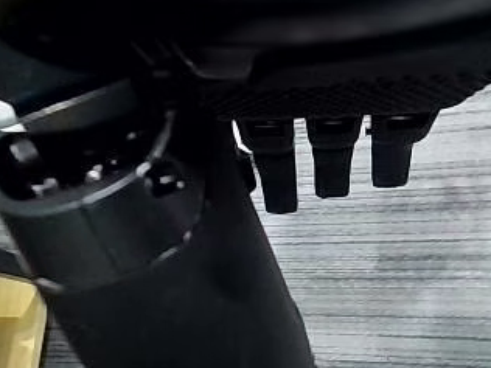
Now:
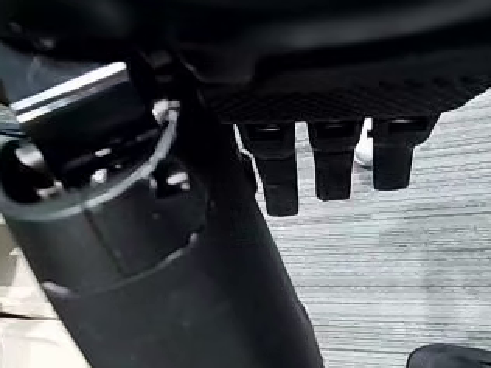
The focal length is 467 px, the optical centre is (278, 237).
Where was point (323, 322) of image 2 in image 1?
hidden
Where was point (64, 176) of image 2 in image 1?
on the gripper
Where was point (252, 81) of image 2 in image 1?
on the gripper
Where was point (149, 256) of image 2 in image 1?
on the gripper
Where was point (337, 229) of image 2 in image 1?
hidden
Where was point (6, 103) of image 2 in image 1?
on the gripper
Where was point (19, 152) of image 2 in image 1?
on the gripper
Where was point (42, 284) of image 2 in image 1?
on the gripper
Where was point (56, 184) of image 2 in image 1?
on the gripper
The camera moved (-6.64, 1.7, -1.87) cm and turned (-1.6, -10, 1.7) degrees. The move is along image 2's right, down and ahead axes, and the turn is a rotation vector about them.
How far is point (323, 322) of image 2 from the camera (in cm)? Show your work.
In image 1: hidden, so can't triangulate
Depth by eye ~ 64.5 cm
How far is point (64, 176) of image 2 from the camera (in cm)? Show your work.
In image 1: it moves with the camera, so can't triangulate
Depth by eye ~ 6.0 cm
